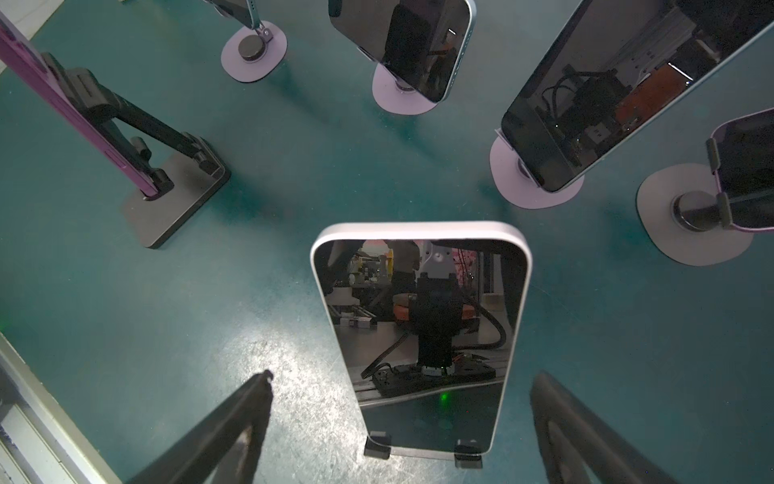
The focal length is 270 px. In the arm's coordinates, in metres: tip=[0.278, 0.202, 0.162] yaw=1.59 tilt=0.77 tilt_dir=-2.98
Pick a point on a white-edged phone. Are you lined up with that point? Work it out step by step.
White-edged phone: at (422, 335)
Going straight down, the gripper lands at: (406, 373)
Error right in the image ≈ 0.008 m
Error up in the image ≈ 0.016 m
Image right, in the arm's axes = (cos(yaw), sin(yaw)) = (cos(1.59), sin(1.59)) = (-0.019, 1.000)
Image up, in the arm's axes = (-sin(yaw), cos(yaw)) = (-1.000, -0.019)
Move = error right * image right + error up * image up = 0.008 * (-0.019, 1.000) + 0.016 * (-1.000, -0.019) = (-0.016, 0.008) m
Target = tip + move = (0.278, 0.202) + (-0.016, 0.008) = (0.262, 0.210) m
Length of the move = sqrt((-0.016)^2 + 0.008^2) = 0.018 m
Lined up (within 0.02 m)? 0.018 < 0.02, so yes
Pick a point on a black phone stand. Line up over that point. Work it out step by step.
Black phone stand: at (465, 455)
Going straight down, the gripper lands at: (406, 373)
Error right in the image ≈ 0.026 m
Error up in the image ≈ -0.051 m
Image right, in the arm's axes = (cos(yaw), sin(yaw)) = (cos(1.59), sin(1.59)) = (-0.019, 1.000)
Image up, in the arm's axes = (-sin(yaw), cos(yaw)) = (-1.000, -0.019)
Move = error right * image right + error up * image up = 0.026 * (-0.019, 1.000) + (-0.051) * (-1.000, -0.019) = (0.051, 0.027) m
Target = tip + move = (0.278, 0.202) + (0.051, 0.027) = (0.329, 0.229) m
Length of the move = sqrt(0.051^2 + 0.027^2) = 0.058 m
Lined up to begin with (within 0.02 m)? 0.058 >= 0.02, so no
